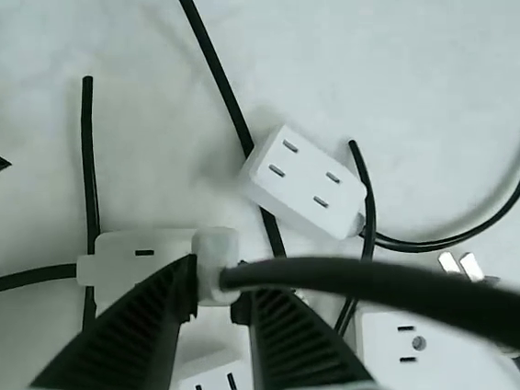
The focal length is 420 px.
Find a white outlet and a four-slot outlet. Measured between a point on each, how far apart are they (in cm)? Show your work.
White outlet: pixel (130, 253), depth ≈ 17.0 cm
Four-slot outlet: pixel (304, 180), depth ≈ 16.7 cm
Gap in the image plane ≈ 7.6 cm
Depth gap = 17.0 − 16.7 = 0.3 cm
Total distance = √(gap in the image plane² + depth gap²) = √(7.6² + 0.3²) = 7.6 cm
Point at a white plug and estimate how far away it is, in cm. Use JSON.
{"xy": [212, 253], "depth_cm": 12.2}
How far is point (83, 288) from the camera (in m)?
0.171
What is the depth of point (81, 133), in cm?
17.7
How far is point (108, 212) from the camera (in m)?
0.178
